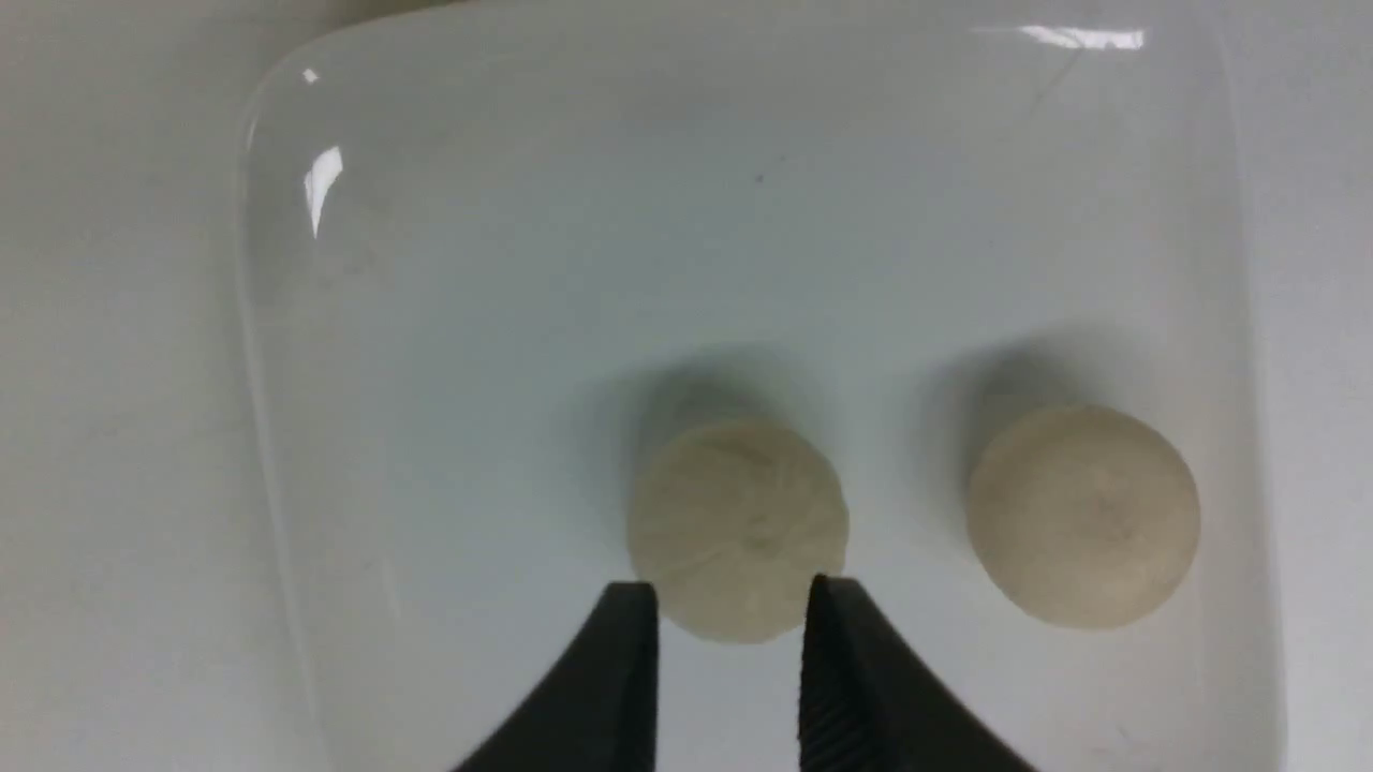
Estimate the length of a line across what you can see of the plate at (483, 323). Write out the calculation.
Actual size ≈ 26.1 cm
Edge pixels: (256, 386), (1253, 386)
Size in pixels = 1253 − 256 = 997 px
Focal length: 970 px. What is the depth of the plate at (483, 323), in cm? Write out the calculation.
Depth = focal length × actual size ÷ size in pixels = 970 × 26.1 ÷ 997 = 25.4 cm
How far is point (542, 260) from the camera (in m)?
0.243
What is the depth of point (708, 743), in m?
0.255
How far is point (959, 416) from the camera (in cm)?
25.4
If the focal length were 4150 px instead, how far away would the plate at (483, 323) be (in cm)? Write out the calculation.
Depth = focal length × actual size ÷ size in pixels = 4150 × 26.1 ÷ 997 = 108.6 cm
